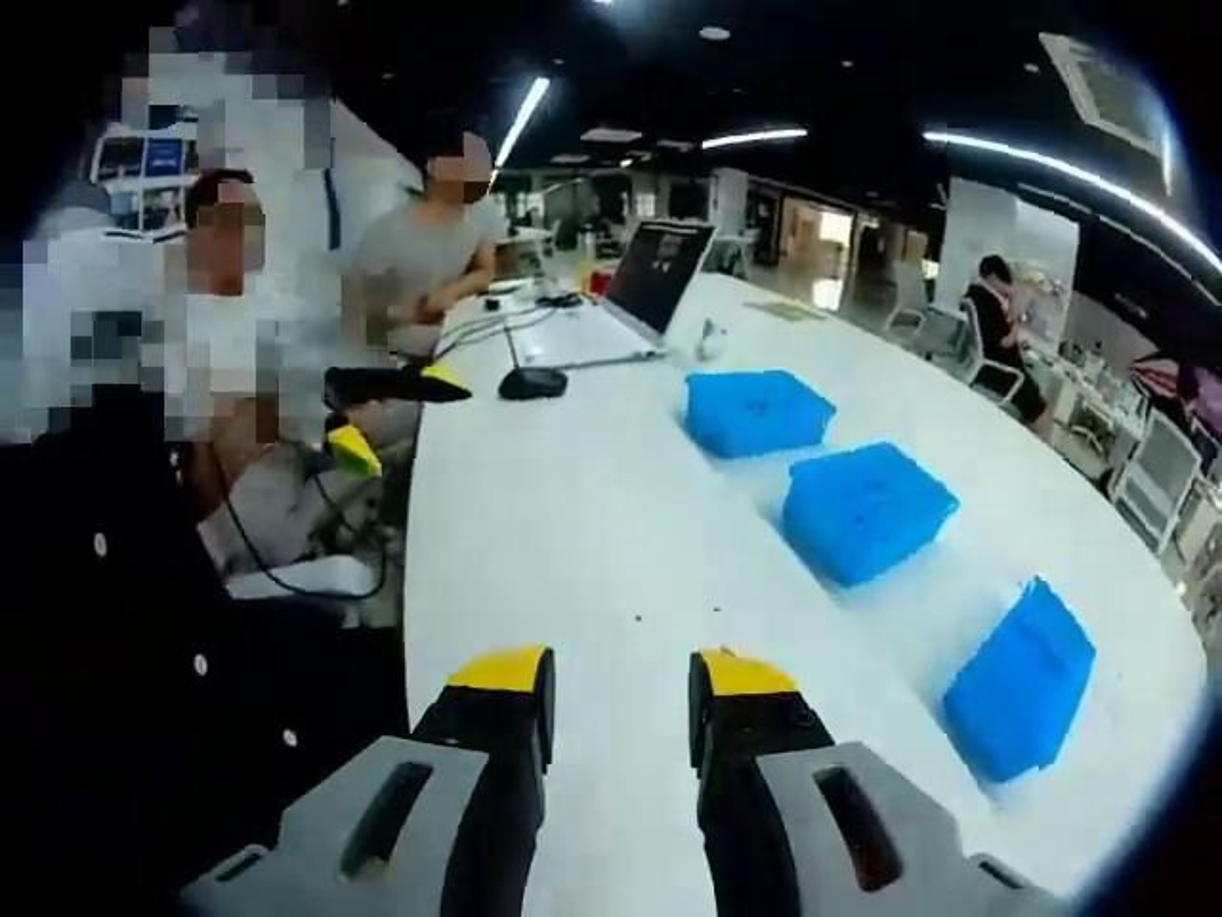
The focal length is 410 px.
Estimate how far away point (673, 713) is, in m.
0.215
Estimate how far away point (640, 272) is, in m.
0.780
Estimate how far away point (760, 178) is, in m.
3.860
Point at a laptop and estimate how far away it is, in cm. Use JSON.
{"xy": [621, 325], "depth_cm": 80.2}
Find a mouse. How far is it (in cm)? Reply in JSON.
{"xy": [527, 383], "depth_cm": 53.8}
